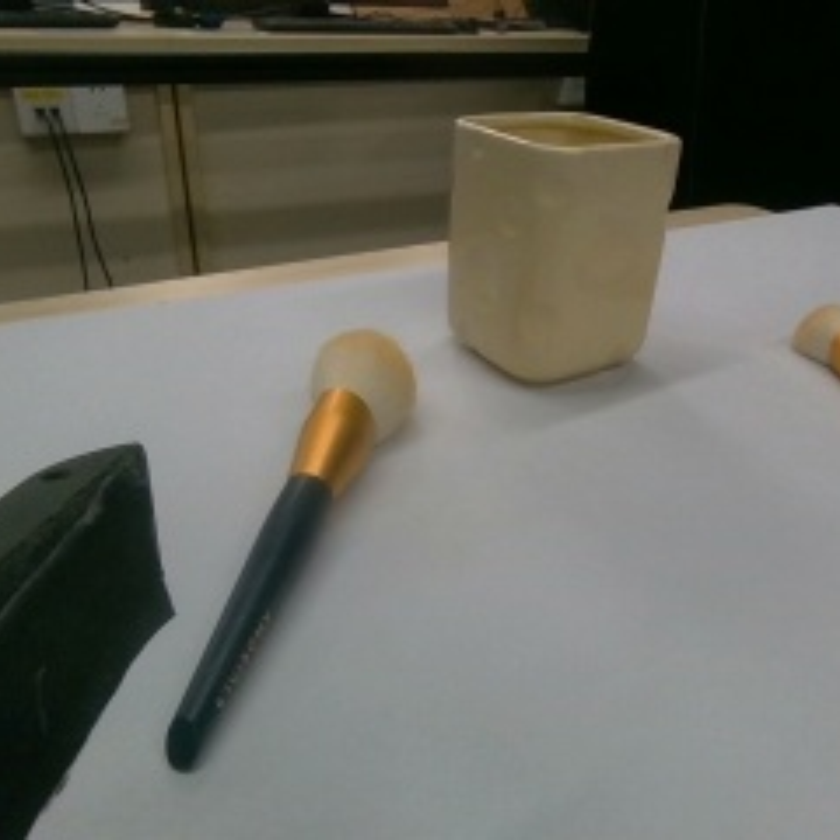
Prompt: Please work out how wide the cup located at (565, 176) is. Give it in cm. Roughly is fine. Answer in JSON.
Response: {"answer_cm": 10}

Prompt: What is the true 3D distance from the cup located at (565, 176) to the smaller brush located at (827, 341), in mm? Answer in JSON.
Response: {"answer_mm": 176}

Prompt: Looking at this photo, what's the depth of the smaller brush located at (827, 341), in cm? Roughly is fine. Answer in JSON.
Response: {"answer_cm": 38}

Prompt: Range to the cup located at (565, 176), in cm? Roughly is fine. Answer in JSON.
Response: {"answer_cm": 30}

